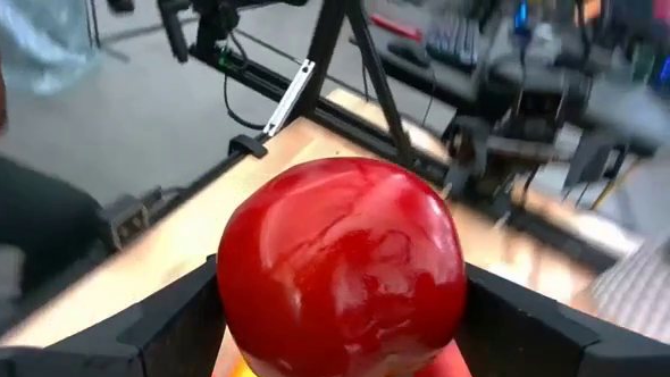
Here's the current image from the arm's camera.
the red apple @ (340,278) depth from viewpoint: 2.9 inches
